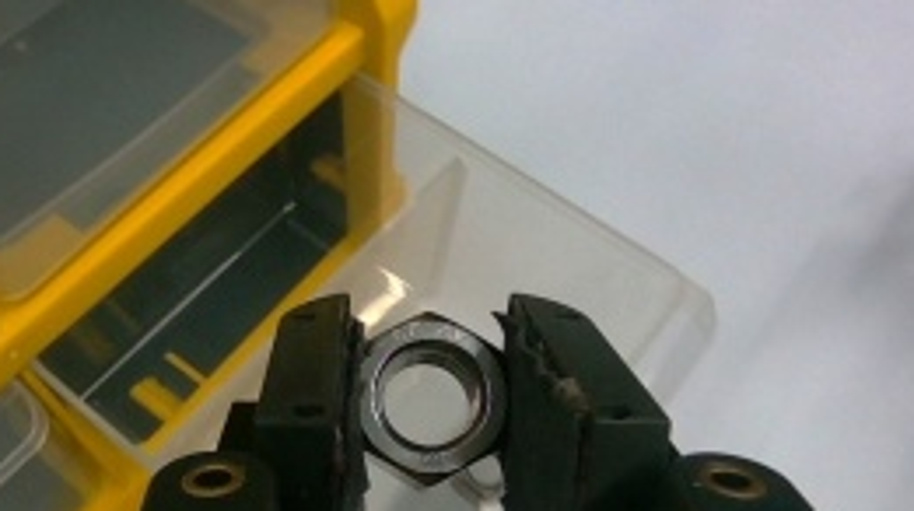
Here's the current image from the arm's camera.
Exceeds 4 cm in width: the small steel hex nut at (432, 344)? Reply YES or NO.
NO
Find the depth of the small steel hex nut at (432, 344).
9.1 cm
